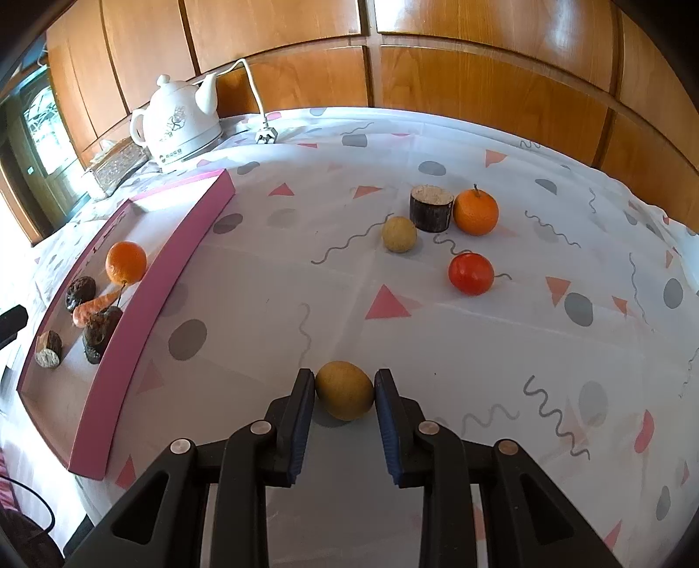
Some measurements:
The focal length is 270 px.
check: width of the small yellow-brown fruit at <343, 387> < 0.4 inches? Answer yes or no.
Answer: No.
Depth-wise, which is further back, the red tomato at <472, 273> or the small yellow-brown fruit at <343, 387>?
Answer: The red tomato.
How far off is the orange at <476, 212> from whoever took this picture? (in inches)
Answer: 7.0 inches.
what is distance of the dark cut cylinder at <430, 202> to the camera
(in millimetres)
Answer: 186 millimetres.
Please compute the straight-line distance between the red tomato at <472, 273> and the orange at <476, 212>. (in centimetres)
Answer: 6.3 centimetres.
